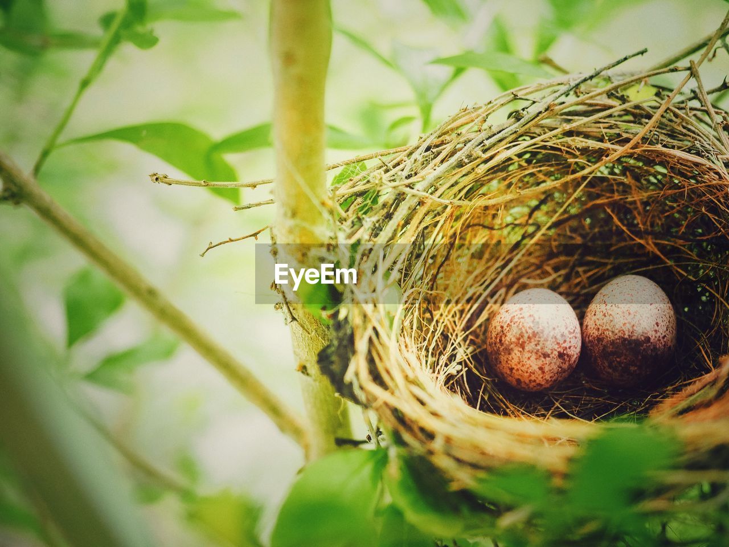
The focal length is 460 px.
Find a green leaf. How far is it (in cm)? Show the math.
Position in the image: (176, 151)
Edge pixels: (68, 141), (236, 174)
Size in the image = sqrt((236 - 68)^2 + (174 - 141)^2) = 171 px
Actual size: about 3.7 cm
Depth = focal length * actual size / size in the image = 460 * 3.7 / 171 = 10.0 cm
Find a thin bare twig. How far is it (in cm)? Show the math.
Position in the image: (267, 182)
Edge pixels: (154, 182), (408, 149)
Size in the image = sqrt((408 - 154)^2 + (182 - 149)^2) = 256 px
Actual size: about 4.7 cm
Depth = focal length * actual size / size in the image = 460 * 4.7 / 256 = 8.4 cm
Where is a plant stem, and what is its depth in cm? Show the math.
Position in the image: (84, 86)
Edge pixels: (34, 175), (126, 9)
Size in the image = sqrt((126 - 34)^2 + (175 - 9)^2) = 190 px
Actual size: about 3.9 cm
Depth = focal length * actual size / size in the image = 460 * 3.9 / 190 = 9.4 cm
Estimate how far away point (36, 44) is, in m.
0.112
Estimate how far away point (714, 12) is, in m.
0.131
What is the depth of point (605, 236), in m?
0.128
